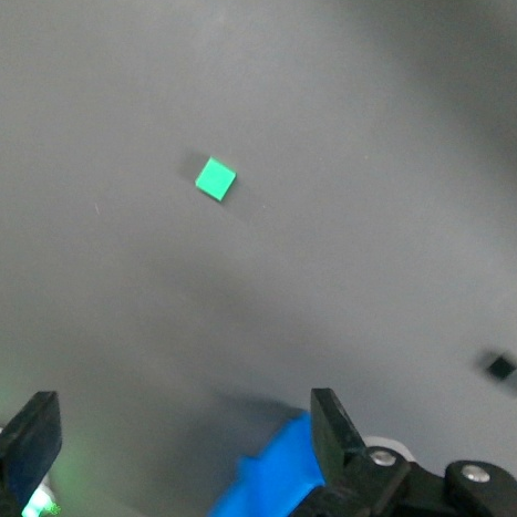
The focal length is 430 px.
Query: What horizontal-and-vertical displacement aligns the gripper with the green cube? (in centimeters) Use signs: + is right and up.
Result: [1.3, 12.4]
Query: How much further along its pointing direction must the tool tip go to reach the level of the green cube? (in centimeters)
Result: 37.0
